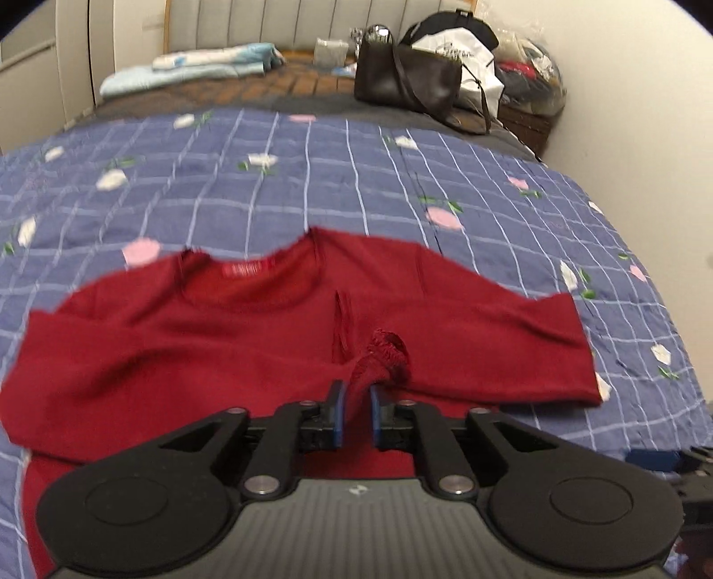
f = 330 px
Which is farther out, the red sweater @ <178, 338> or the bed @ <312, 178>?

The bed.

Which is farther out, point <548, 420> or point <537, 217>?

Point <537, 217>.

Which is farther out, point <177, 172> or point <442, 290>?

Point <177, 172>.

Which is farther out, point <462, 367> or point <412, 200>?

Point <412, 200>.

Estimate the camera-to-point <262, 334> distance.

Around 27.5 centimeters.

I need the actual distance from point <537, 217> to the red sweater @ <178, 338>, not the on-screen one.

Around 55.6 centimeters.

